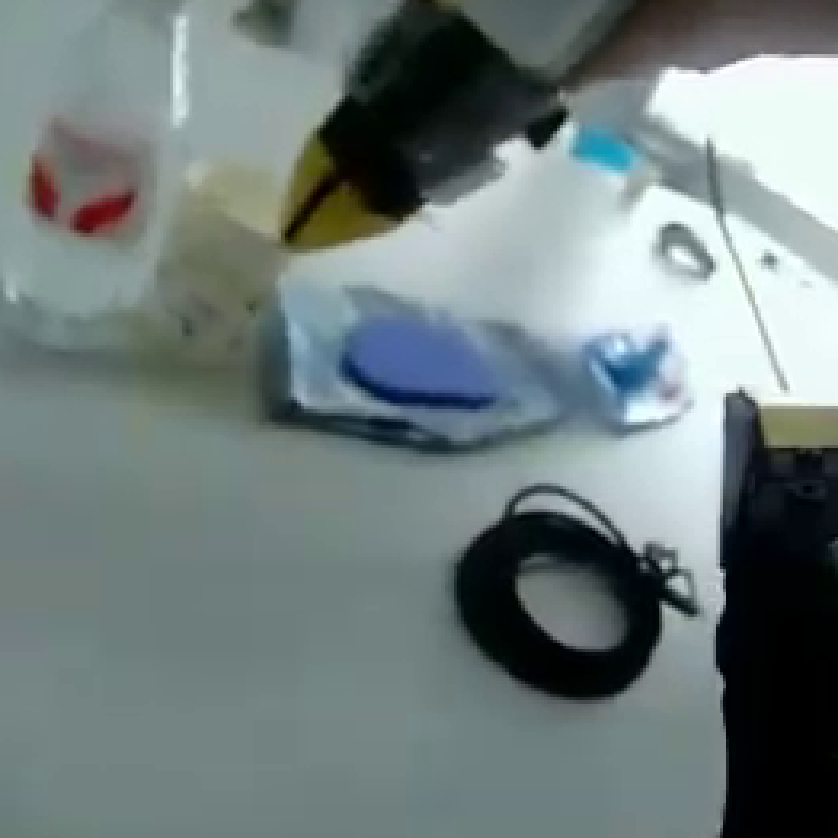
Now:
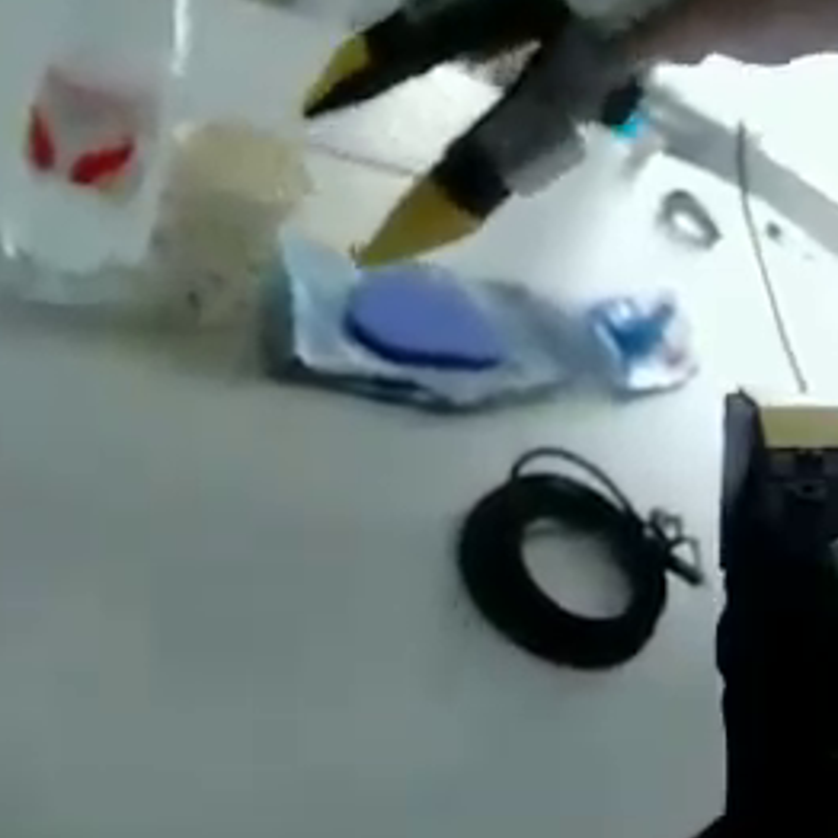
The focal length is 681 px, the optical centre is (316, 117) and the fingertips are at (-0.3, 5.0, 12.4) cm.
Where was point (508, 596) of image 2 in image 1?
[504, 630]
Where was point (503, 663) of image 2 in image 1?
[499, 693]
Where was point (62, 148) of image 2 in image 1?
[64, 197]
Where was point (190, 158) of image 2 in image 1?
[189, 208]
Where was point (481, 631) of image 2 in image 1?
[477, 663]
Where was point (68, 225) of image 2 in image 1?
[71, 272]
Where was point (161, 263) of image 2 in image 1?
[162, 309]
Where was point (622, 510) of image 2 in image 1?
[616, 544]
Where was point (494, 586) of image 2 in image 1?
[490, 621]
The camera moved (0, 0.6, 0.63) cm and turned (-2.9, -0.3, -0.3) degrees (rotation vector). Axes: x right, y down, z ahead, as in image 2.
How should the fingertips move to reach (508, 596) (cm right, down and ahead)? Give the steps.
In image 1: (504, 630)
Lens distortion: too large to triangulate
Depth ≈ 20.6 cm
Right of the camera ≈ 7.3 cm
Down from the camera ≈ 18.3 cm
Offset = (right, down, depth) - fingertips = (7.3, 18.3, 20.6) - (-0.3, 5.0, 12.4) = (7.6, 13.3, 8.2) cm
Between the fingers? no
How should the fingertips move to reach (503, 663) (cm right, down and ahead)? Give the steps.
In image 1: (499, 693)
Lens distortion: too large to triangulate
Depth ≈ 18.1 cm
Right of the camera ≈ 6.8 cm
Down from the camera ≈ 19.8 cm
Offset = (right, down, depth) - fingertips = (6.8, 19.8, 18.1) - (-0.3, 5.0, 12.4) = (7.1, 14.8, 5.7) cm
Between the fingers? no
